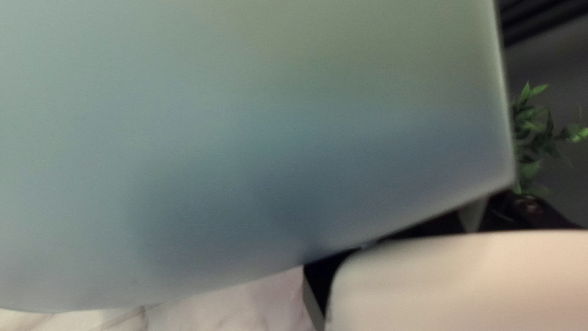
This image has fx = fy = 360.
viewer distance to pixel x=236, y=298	30.0cm.
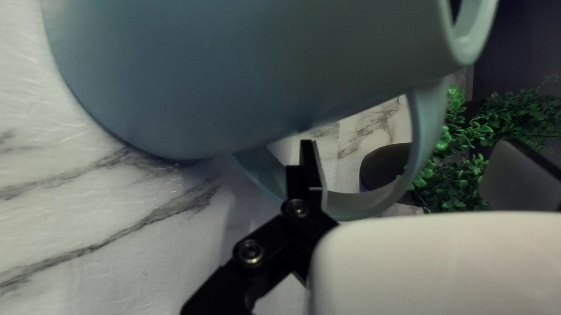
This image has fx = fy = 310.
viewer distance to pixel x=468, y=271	7.0cm.
